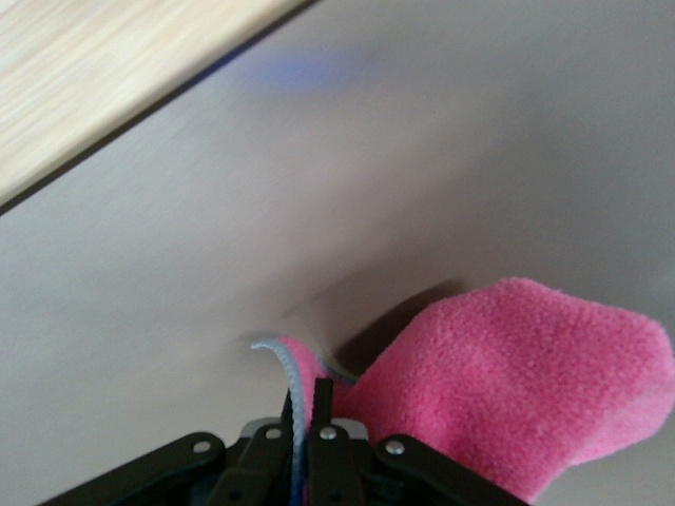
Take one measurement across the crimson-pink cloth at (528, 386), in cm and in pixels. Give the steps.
Real size ≈ 9.0 cm
Endpoints: (398, 336), (651, 434)
Size in pixels = √((651 - 398)² + (434 - 336)²) = 271 px
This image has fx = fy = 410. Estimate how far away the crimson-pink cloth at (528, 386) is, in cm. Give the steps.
Distance from the camera = focal length × real size / size in pixels = 410 × 9.0 / 271 = 13.6 cm
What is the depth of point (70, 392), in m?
0.177
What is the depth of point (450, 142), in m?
0.146
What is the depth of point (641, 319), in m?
0.125
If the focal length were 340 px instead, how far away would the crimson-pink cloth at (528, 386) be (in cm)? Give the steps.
Distance from the camera = focal length × real size / size in pixels = 340 × 9.0 / 271 = 11.3 cm
